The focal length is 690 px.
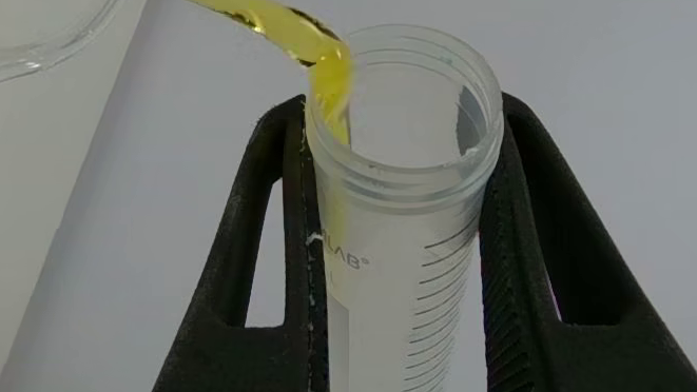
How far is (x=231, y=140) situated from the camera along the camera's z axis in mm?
372

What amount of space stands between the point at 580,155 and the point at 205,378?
11.95 inches

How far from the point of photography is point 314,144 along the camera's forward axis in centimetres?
15.0

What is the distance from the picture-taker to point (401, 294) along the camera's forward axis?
16.9cm

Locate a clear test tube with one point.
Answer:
(402, 199)

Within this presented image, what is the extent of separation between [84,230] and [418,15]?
218 millimetres

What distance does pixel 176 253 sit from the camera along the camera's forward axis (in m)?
0.358

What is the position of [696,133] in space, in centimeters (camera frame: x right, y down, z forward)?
(18.7, -3.4, 36.9)

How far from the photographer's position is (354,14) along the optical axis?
1.275ft

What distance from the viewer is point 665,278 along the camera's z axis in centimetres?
35.2

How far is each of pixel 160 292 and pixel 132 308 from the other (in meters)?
0.016

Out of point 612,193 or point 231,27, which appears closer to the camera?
point 612,193

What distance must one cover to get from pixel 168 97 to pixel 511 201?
280 mm

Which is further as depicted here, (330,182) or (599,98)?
(599,98)

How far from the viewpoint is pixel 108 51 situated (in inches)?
13.75

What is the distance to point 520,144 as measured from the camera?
156 millimetres

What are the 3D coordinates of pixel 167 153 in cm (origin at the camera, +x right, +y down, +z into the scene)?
(-9.9, -2.3, 37.1)
